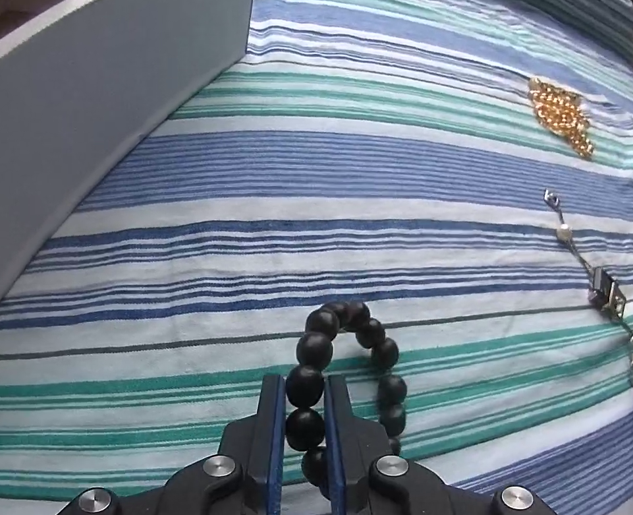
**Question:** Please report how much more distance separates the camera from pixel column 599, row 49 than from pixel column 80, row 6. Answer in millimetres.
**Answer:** 455 millimetres

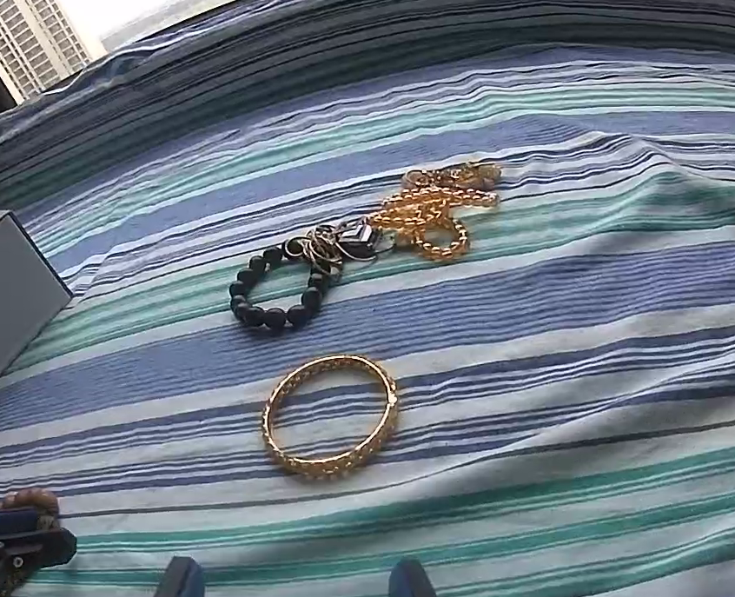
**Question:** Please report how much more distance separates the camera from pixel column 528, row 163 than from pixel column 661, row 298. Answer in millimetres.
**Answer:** 129 millimetres

